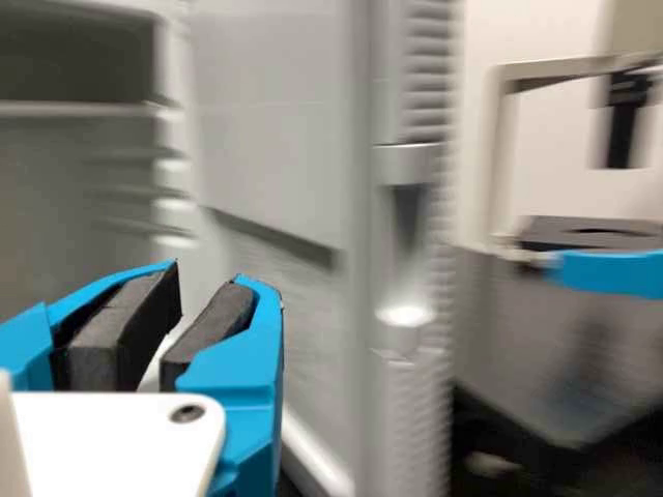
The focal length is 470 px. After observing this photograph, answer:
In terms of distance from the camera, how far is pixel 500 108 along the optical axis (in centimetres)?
47.4
